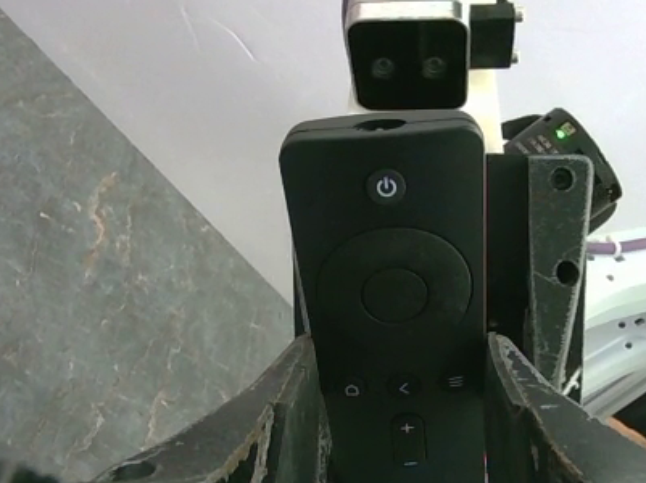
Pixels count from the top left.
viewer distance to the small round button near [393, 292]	0.14 m
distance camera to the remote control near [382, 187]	0.13 m
